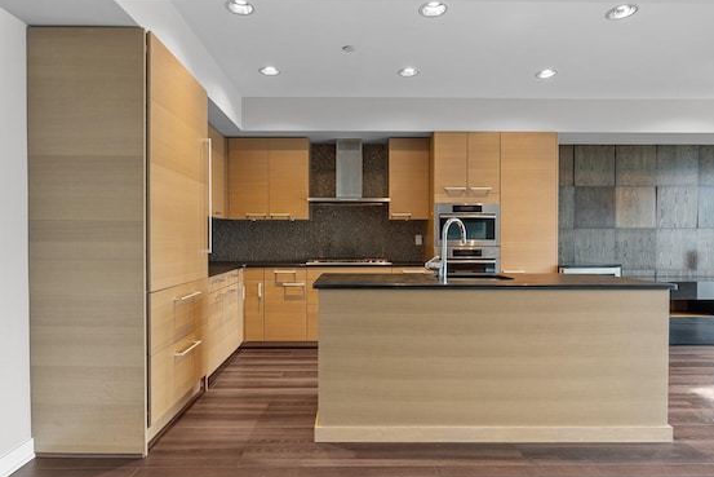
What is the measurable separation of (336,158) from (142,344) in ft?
10.8

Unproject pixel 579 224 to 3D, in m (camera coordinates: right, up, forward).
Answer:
(2.48, 0.16, 5.47)

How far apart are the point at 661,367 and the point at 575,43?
2.25m

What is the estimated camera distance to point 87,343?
2.40m

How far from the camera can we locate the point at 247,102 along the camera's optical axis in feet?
15.6

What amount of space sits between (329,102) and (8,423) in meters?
3.62

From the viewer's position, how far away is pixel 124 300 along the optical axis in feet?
7.87

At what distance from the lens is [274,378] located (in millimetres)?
3832

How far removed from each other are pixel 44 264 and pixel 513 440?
102 inches

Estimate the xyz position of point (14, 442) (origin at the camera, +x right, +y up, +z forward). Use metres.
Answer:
(-1.62, -0.97, 2.26)

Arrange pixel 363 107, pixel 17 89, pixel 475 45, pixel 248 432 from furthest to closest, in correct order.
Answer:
pixel 363 107 → pixel 475 45 → pixel 248 432 → pixel 17 89

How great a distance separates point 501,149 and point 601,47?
1.40 meters

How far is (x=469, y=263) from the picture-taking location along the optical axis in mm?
4877

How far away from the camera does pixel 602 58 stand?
12.4 ft

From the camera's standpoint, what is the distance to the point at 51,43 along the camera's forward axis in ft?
7.84

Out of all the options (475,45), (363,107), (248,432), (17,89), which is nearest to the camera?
(17,89)

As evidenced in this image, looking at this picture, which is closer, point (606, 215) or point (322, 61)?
point (322, 61)

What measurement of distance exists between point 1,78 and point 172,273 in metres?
1.21

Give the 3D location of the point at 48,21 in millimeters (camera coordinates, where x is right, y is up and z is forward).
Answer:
(-1488, 1045, 2345)

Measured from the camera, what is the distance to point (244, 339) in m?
4.88

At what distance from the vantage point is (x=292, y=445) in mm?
2570

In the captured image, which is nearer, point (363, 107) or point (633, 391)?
point (633, 391)

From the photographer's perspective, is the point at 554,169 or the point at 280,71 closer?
the point at 280,71
